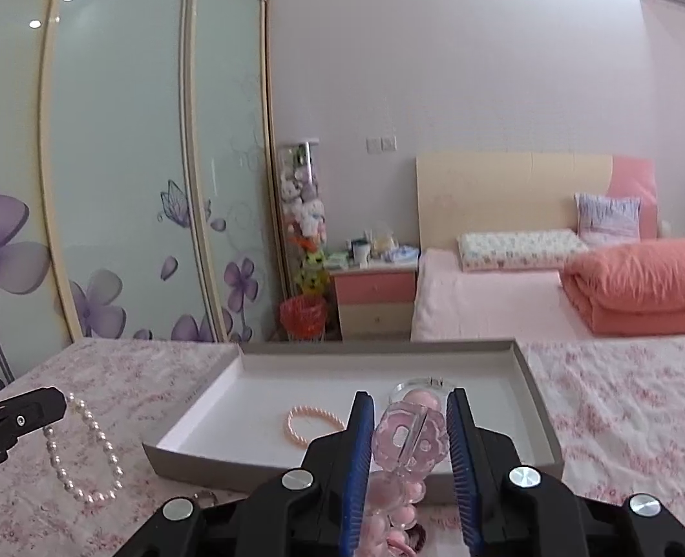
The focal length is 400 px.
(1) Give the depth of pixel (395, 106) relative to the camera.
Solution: 2.175 m
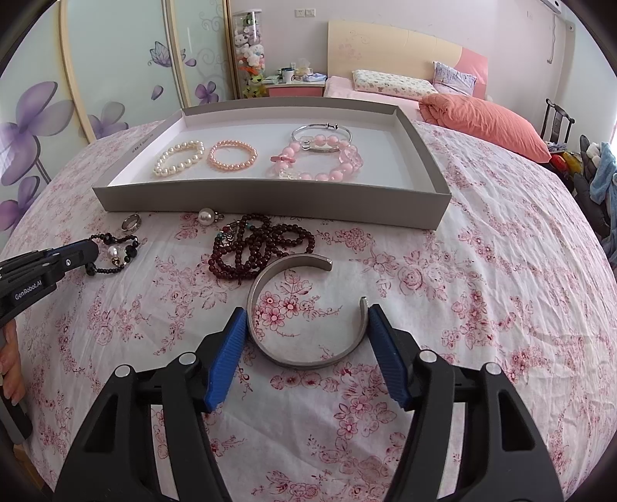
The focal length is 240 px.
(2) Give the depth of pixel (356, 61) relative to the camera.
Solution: 1.497 m
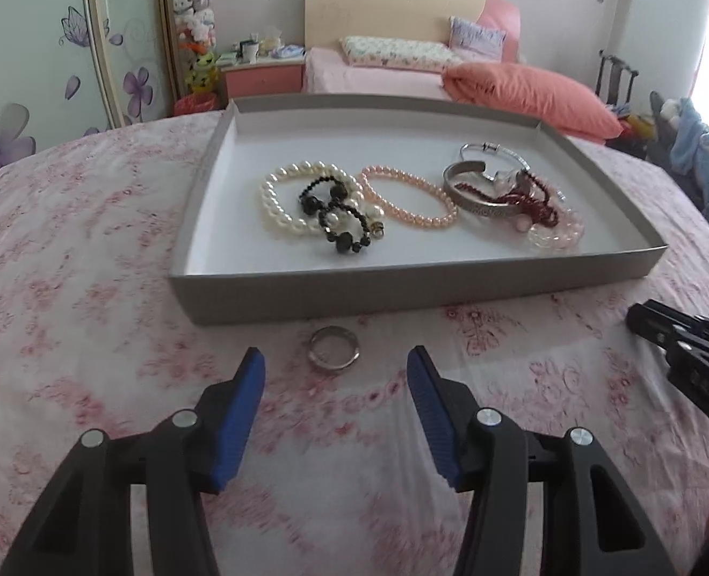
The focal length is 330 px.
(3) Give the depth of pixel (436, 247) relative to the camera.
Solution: 0.184 m
